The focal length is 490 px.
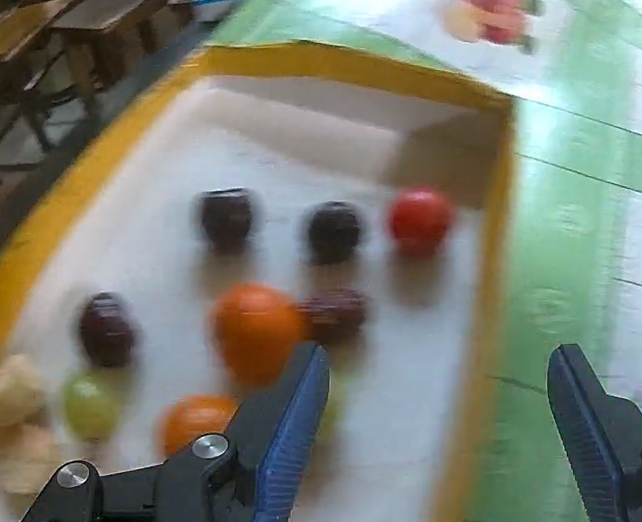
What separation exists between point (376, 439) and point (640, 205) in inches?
7.56

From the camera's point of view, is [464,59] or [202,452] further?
[464,59]

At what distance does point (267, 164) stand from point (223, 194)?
4.9 centimetres

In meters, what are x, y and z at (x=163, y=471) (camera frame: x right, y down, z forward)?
(-0.029, 0.036, 0.077)

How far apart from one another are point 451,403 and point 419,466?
2.8 cm

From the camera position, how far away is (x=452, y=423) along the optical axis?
0.17 m

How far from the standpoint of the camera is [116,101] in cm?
31.0

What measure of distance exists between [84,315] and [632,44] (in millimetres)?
437

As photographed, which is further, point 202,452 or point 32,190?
point 32,190

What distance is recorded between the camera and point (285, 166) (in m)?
0.25

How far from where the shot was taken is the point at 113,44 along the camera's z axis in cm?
108.3

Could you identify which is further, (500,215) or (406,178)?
(406,178)

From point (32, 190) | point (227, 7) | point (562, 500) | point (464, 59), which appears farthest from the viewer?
point (227, 7)

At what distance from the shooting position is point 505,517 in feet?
0.49

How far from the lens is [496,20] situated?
315mm

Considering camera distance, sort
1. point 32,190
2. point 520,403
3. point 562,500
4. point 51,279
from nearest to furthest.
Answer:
point 562,500
point 520,403
point 51,279
point 32,190

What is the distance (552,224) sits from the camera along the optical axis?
0.22 m

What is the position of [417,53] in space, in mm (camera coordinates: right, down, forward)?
(60, -138, 301)

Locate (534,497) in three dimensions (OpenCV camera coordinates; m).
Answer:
(0.073, 0.088, 0.151)

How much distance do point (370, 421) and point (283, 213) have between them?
107 mm

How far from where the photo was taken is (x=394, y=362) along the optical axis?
0.19m

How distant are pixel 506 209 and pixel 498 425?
0.278 feet

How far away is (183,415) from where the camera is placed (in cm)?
14.9
